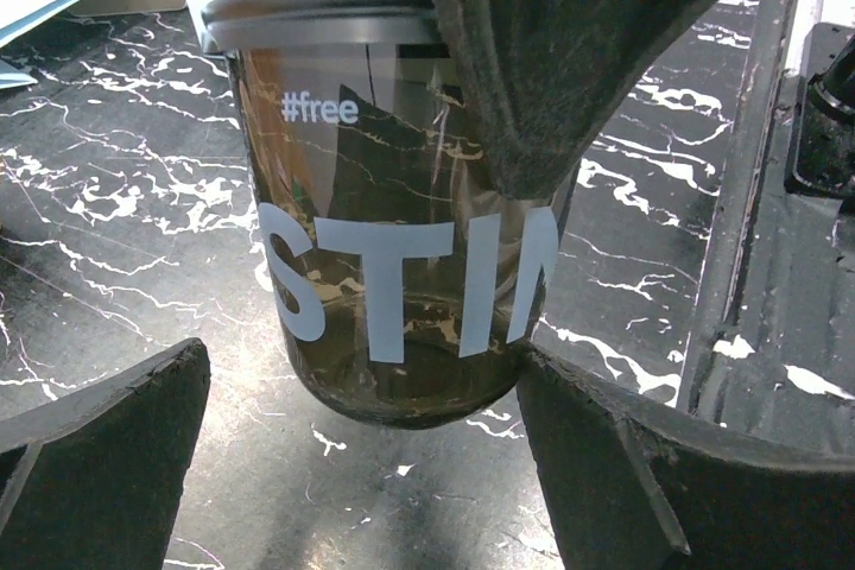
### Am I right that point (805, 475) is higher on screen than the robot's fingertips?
No.

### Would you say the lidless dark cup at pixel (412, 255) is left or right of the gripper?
Right.

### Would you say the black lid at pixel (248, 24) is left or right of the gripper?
Left.

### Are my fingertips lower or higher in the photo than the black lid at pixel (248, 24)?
Lower.

